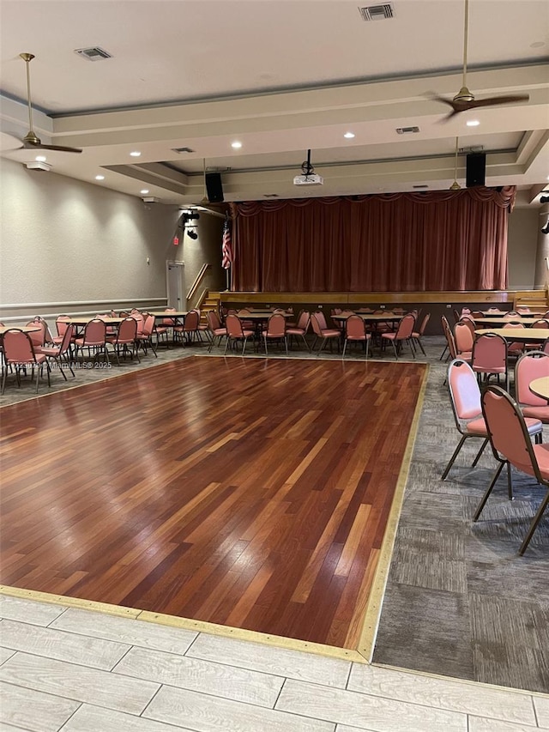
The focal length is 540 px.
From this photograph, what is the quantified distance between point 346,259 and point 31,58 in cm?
1078

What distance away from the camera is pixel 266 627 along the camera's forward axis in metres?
2.21

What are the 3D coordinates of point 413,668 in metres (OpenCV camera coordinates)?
(0.51, 1.11, 1.96)

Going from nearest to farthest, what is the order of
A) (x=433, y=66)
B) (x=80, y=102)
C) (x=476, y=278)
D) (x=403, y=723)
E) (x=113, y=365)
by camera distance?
(x=403, y=723) < (x=433, y=66) < (x=80, y=102) < (x=113, y=365) < (x=476, y=278)

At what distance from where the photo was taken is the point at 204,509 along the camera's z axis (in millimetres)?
3369

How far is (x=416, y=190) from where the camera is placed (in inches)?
532

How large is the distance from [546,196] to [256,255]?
7.92 m

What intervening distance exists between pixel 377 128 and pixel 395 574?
6.74 meters

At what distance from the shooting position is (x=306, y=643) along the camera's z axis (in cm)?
211

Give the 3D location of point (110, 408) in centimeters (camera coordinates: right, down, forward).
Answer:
(-187, 49, 612)

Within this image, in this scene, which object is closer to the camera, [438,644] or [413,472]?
[438,644]

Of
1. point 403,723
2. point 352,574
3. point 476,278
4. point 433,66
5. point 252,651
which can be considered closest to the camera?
point 403,723

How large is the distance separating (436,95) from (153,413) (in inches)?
206

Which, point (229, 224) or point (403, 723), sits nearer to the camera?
point (403, 723)

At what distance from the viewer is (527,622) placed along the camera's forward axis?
86.5 inches

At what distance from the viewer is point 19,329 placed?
7055mm

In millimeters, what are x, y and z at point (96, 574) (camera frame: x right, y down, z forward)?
(-879, 1029, 2646)

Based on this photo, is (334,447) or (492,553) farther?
(334,447)

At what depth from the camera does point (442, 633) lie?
84.4 inches

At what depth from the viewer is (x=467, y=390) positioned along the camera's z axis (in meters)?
3.80

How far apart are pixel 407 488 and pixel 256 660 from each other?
1.93 metres

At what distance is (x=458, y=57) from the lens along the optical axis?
20.5ft

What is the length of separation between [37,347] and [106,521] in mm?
5661
